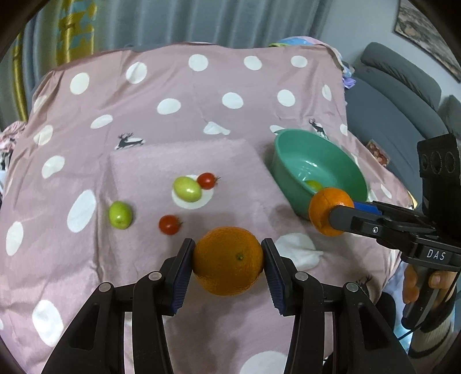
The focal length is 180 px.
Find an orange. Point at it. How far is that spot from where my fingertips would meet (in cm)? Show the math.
Where the fingertips would meet: pixel (228, 242), depth ≈ 13.1 cm
Orange: pixel (228, 259), depth ≈ 9.1 cm
Forward = object depth - fingertip depth = 9.1 - 13.1 = -4.0 cm
Right of the fingertips ≈ 0.0 cm
Down from the fingertips ≈ -0.1 cm
Total distance = √(forward² + right² + down²) = √((-4.0)² + 0.0² + (-0.1)²) = 4.0 cm
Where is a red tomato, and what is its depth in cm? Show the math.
Position in the image: (170, 223)
Opposite edges: (159, 219), (179, 229)
Size in pixels = √((179 - 159)² + (229 - 219)²) = 22 px
Actual size ≈ 2.9 cm
Distance = focal length · actual size / size in pixels = 180 · 2.9 / 22 = 23.7 cm
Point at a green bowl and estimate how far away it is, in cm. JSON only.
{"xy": [304, 156], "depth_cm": 37.4}
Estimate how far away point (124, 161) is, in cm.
27.0
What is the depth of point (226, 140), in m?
0.341
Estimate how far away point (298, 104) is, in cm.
54.3
